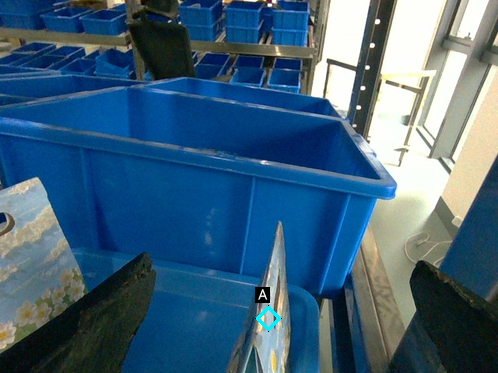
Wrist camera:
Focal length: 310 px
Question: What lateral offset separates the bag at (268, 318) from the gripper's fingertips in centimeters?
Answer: Left by 0.2 cm.

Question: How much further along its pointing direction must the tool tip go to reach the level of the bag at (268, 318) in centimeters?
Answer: Approx. 4.5 cm.

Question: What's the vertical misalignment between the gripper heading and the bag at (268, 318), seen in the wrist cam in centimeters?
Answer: Down by 8.6 cm.

